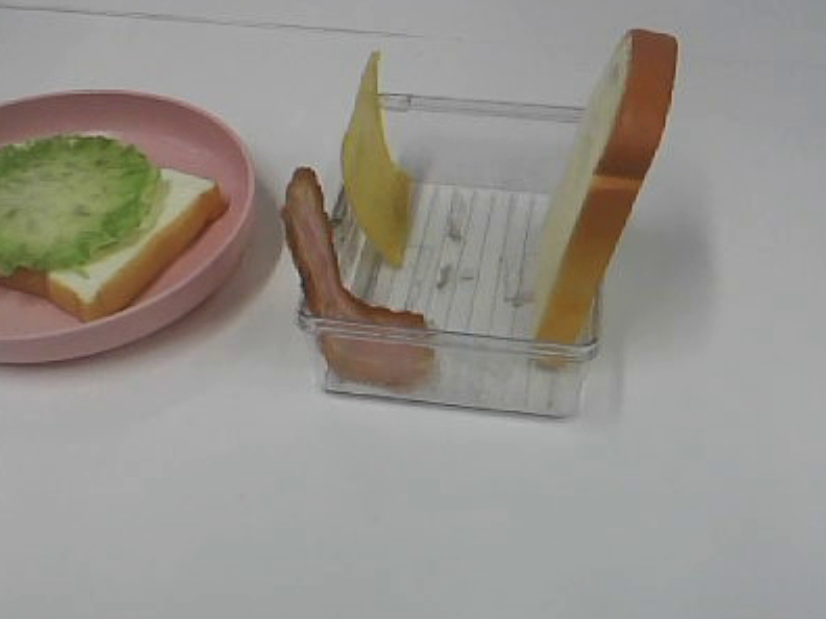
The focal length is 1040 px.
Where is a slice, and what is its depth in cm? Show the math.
Pixel: (622, 124)
Edges: (541, 337), (657, 34)
Size in pixels = √((657 - 541)² + (337 - 34)²) = 324 px
Physical size ≈ 13.2 cm
Depth = focal length · physical size / size in pixels = 1040 · 13.2 / 324 = 42.4 cm
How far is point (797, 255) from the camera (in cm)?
55.1
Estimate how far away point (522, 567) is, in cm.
42.4
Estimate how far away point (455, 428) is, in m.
0.47
